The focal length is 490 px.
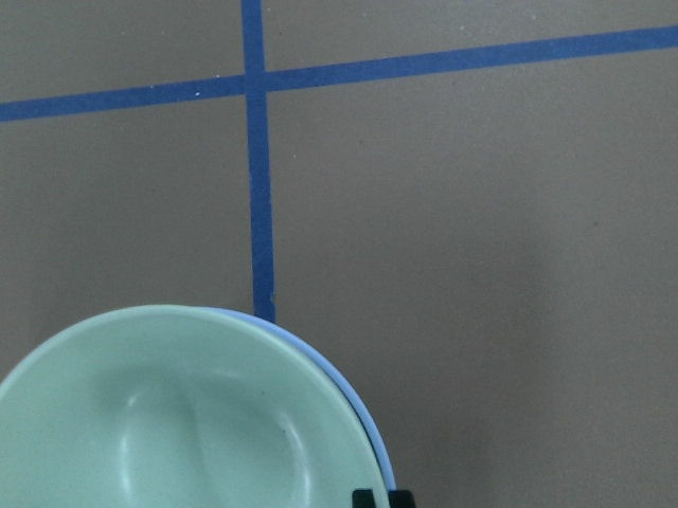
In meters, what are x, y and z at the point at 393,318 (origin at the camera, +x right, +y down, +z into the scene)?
(0.025, 0.030, 0.222)

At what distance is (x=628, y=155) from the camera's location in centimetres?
21.7

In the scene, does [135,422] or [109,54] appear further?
[109,54]

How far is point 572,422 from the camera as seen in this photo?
8.23 inches

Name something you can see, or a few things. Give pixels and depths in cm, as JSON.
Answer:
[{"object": "green bowl", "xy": [160, 424], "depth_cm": 19.9}]

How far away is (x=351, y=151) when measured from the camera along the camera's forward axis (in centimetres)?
23.2

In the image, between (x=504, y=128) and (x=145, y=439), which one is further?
(x=504, y=128)

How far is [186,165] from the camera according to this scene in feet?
0.788

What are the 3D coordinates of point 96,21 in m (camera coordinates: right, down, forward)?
(-0.123, -0.118, 0.248)

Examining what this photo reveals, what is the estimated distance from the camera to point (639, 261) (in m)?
0.212

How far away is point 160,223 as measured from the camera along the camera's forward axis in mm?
239

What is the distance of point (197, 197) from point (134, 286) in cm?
5.3

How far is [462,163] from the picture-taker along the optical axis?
0.225 m

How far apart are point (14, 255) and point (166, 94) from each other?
111mm

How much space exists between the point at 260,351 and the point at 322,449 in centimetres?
4.6

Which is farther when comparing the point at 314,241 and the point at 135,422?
the point at 314,241

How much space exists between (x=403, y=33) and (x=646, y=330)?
17.4 centimetres

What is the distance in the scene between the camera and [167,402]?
0.648 ft
